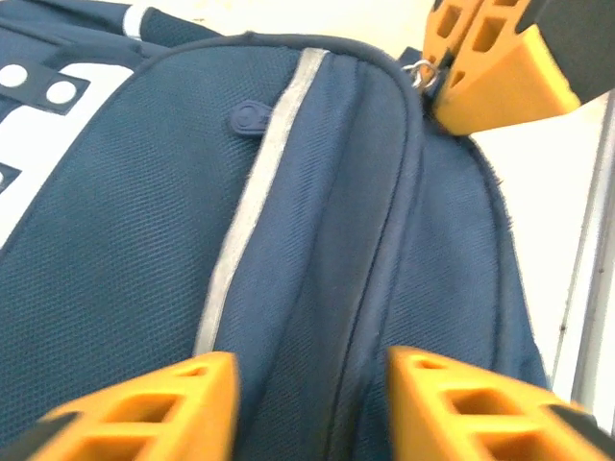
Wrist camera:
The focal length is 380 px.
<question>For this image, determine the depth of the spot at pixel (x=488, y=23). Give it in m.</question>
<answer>0.100 m.</answer>
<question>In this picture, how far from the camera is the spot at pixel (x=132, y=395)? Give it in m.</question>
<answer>0.070 m.</answer>
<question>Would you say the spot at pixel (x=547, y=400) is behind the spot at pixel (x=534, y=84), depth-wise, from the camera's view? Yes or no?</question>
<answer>No.</answer>
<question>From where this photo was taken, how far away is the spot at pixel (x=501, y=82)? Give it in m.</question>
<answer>0.102 m.</answer>
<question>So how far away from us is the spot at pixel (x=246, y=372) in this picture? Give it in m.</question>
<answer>0.100 m.</answer>
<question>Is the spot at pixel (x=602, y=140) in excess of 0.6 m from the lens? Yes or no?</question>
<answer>No.</answer>
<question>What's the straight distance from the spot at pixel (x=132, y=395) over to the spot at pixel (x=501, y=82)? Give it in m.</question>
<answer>0.117 m.</answer>
